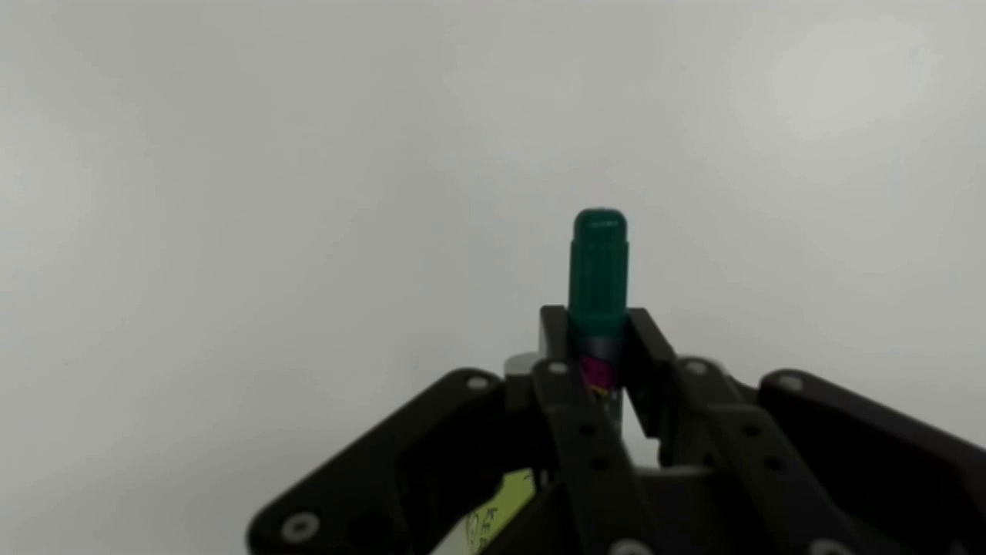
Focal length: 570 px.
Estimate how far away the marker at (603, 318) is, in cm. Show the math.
Real size ~ 1.6 cm
Opposite edges: (569, 317), (625, 319)
Apparent size = sqrt((625 - 569)**2 + (319 - 317)**2) = 56 px
Depth = focal length * real size / apparent size = 570 * 1.6 / 56 = 16.3 cm
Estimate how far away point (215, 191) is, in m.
0.272
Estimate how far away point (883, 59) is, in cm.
33.2
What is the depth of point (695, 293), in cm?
31.4
